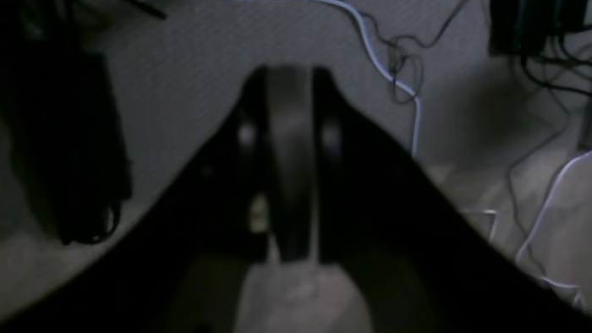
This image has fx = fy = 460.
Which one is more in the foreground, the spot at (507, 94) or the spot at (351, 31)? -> The spot at (351, 31).
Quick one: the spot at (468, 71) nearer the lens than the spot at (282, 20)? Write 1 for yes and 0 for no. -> 0
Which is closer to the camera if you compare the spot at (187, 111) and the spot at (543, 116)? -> The spot at (187, 111).
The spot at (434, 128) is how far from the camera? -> 62.5 cm.
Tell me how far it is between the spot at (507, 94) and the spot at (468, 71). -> 8.5 cm.
